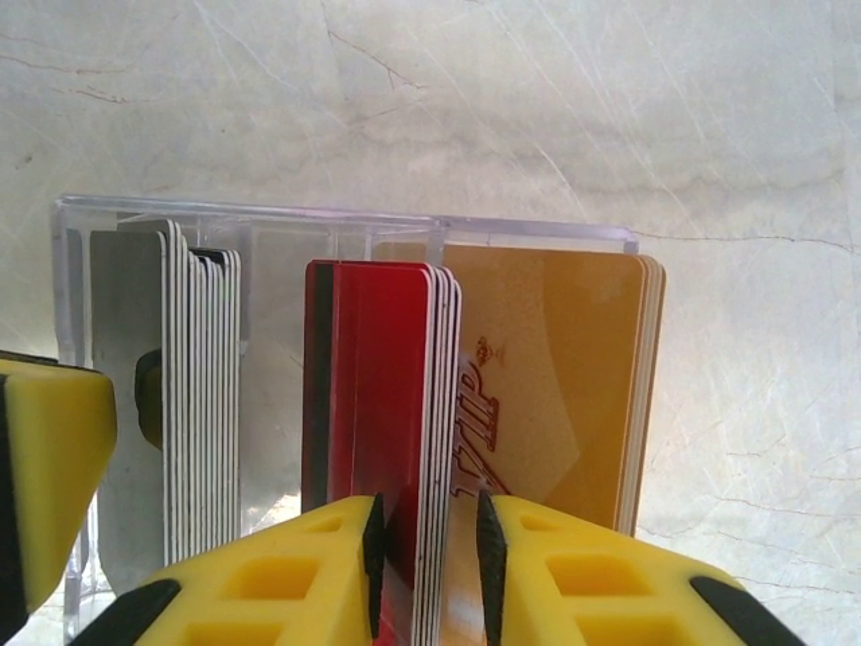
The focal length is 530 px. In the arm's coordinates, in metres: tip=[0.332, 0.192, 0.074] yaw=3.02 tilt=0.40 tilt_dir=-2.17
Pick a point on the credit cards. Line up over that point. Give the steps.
Credit cards: pixel (384, 390)
Going straight down, the gripper lands at: (432, 524)
Gap right in the picture ≈ -0.008 m
Gap up in the picture ≈ 0.024 m
Picture right, in the arm's axes = (cos(yaw), sin(yaw)) = (cos(3.02), sin(3.02)) = (-0.993, 0.121)
Picture up, in the arm's axes = (-sin(yaw), cos(yaw)) = (-0.121, -0.993)
Move = gap right * picture right + gap up * picture up = -0.008 * (-0.993, 0.121) + 0.024 * (-0.121, -0.993) = (0.005, -0.025) m
Goal = tip + move = (0.332, 0.192) + (0.005, -0.025) = (0.337, 0.167) m
Length of the move = sqrt(0.005^2 + (-0.025)^2) = 0.025 m
Lined up already (within 0.02 m)? 0.025 >= 0.02, so no
